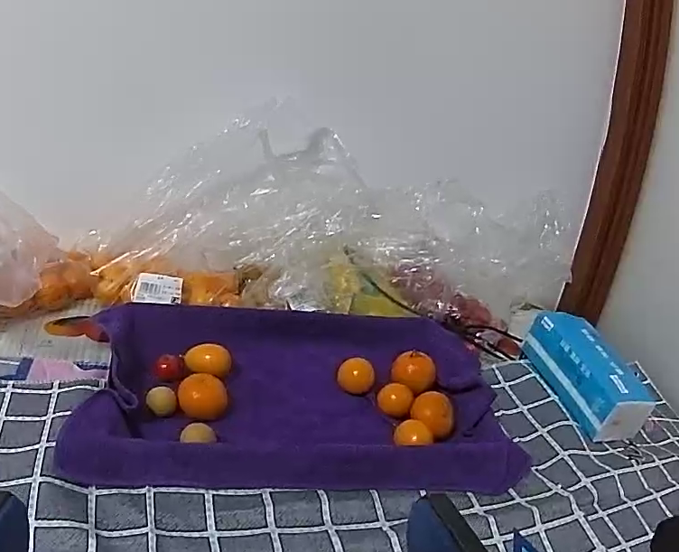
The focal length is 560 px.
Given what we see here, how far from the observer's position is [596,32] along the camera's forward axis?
2.334 feet

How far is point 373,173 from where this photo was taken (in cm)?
70.9

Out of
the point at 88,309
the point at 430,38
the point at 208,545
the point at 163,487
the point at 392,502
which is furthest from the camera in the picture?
the point at 430,38

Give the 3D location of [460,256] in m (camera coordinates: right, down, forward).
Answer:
(0.133, -0.024, 0.601)

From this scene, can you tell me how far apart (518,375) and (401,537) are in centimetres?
28.6

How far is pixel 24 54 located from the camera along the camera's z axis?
519 mm

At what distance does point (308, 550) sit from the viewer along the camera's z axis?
13.65 inches

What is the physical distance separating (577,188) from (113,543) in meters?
0.79

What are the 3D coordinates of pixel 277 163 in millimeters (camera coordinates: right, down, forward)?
(-68, -129, 633)

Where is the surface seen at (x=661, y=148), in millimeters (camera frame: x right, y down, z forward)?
(492, -202, 722)

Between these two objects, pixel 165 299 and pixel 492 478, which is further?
pixel 165 299

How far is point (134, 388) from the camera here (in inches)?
17.33

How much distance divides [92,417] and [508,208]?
25.09 inches

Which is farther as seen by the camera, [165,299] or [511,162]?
[511,162]

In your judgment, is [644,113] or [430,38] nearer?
[430,38]

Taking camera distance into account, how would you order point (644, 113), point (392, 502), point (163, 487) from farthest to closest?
point (644, 113)
point (392, 502)
point (163, 487)

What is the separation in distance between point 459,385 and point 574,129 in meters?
0.48

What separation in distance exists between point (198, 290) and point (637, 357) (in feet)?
2.12

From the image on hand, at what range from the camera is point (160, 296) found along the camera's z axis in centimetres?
57.3

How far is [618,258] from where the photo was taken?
2.663 ft

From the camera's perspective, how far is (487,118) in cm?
72.2

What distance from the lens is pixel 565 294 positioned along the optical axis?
0.88 meters

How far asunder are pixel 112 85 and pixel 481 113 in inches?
18.35
